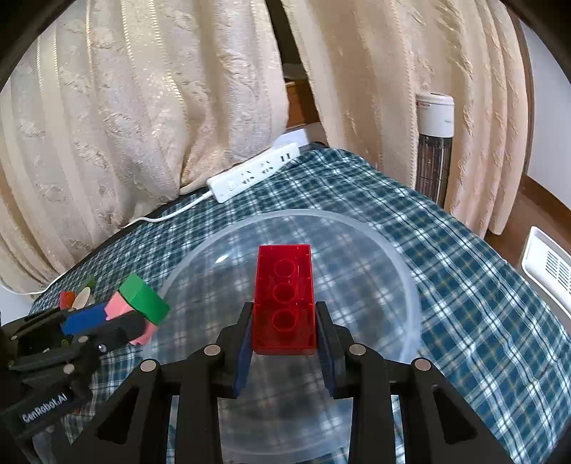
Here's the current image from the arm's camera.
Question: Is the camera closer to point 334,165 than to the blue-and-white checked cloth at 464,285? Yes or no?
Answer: no

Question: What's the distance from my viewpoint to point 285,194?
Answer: 332 millimeters

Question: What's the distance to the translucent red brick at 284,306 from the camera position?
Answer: 114 millimeters

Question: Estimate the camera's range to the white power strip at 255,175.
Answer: 382 millimeters

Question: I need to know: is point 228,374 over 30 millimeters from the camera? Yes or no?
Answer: yes

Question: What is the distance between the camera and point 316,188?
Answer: 323 millimeters

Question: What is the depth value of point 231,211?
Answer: 340 millimeters

